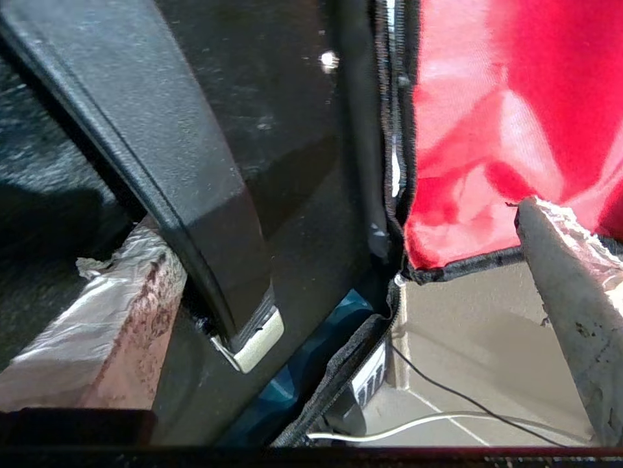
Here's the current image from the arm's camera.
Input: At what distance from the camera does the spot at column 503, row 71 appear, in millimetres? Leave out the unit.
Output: 183
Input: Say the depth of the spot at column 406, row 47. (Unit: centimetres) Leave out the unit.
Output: 16.7
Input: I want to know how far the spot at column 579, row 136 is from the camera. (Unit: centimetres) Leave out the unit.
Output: 20.1
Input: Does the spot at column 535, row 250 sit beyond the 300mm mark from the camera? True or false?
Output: False
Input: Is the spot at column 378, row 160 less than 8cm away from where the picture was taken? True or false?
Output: False
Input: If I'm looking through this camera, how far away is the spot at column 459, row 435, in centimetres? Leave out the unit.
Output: 69.1
